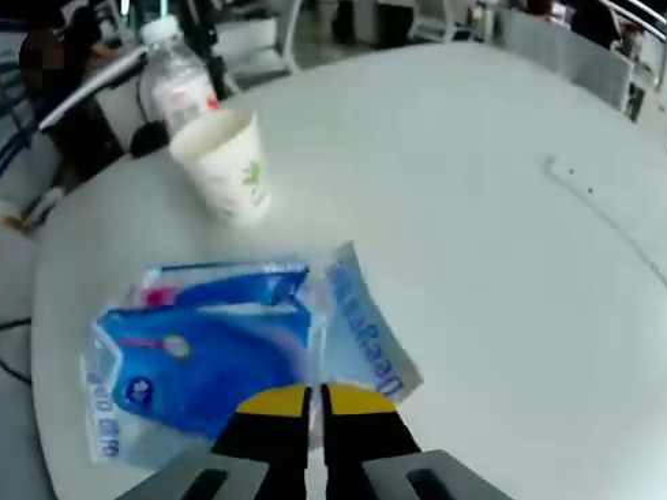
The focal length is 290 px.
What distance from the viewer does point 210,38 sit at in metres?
0.43

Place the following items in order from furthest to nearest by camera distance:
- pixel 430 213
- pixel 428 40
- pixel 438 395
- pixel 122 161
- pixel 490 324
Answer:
pixel 428 40 → pixel 122 161 → pixel 430 213 → pixel 490 324 → pixel 438 395

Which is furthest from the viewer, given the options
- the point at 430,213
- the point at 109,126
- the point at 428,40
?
the point at 428,40

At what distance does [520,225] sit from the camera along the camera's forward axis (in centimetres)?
20.6

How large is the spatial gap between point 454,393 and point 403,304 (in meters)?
0.06

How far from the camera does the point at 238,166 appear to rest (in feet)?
0.60

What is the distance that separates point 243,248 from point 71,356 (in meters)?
0.19

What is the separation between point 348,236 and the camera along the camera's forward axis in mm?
213

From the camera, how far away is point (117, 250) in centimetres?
23.0

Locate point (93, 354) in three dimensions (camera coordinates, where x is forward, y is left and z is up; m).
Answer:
(0.137, 0.162, -0.072)

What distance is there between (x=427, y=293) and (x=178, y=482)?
0.17m

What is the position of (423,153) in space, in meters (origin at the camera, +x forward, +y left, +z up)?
(0.273, -0.092, 0.098)

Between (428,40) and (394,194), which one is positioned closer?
(394,194)

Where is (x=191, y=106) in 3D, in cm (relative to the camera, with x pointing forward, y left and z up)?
(20.4, 11.7, 12.3)

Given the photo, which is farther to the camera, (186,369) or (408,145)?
(408,145)

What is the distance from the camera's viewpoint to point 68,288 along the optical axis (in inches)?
8.09

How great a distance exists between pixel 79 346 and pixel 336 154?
304mm

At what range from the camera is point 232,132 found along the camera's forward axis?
8.13 inches

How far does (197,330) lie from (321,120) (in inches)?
11.25

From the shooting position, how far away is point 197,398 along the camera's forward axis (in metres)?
0.13

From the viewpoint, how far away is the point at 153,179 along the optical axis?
0.30 metres

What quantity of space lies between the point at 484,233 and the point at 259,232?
17.7cm
